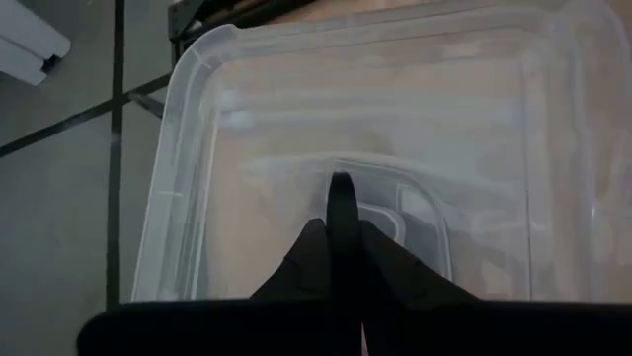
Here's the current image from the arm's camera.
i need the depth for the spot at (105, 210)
About 4.8 feet.

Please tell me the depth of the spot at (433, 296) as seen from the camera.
About 0.2 feet.

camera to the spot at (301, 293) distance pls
About 0.2 feet.

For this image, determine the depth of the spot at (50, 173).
About 5.4 feet.

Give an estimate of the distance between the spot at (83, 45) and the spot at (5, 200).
About 3.1 feet.

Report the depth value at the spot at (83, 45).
About 6.1 feet.

